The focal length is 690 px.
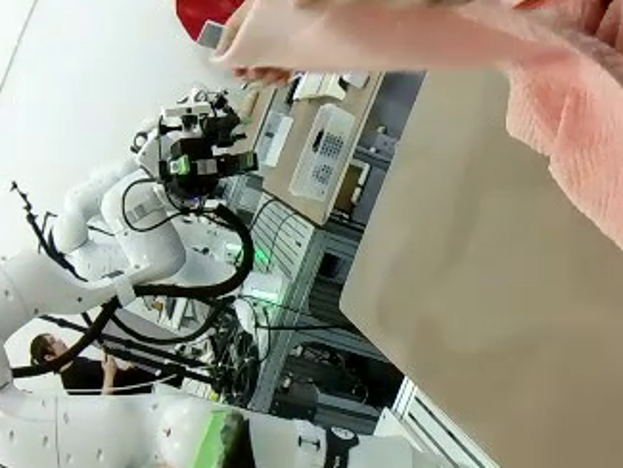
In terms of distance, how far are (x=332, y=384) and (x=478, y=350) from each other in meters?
1.896

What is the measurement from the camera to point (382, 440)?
104.9 cm

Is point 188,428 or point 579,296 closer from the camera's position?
point 579,296

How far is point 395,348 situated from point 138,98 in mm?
3307

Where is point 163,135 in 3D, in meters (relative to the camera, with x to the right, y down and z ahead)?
(-0.234, -0.153, 1.070)

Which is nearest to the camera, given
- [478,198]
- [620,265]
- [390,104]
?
[620,265]

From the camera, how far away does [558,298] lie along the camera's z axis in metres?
0.623

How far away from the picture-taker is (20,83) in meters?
3.707

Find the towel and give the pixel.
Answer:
(589, 91)

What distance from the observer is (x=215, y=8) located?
3.555 metres

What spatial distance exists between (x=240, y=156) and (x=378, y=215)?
0.246m

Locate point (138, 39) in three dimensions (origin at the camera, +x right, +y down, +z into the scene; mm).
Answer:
(-1010, -1100, 3806)

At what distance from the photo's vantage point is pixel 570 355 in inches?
22.72

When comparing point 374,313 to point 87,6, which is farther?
point 87,6

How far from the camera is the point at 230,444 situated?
13.7 cm

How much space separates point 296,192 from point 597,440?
5.957ft

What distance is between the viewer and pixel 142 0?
3759 mm

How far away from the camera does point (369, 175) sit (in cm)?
216.8
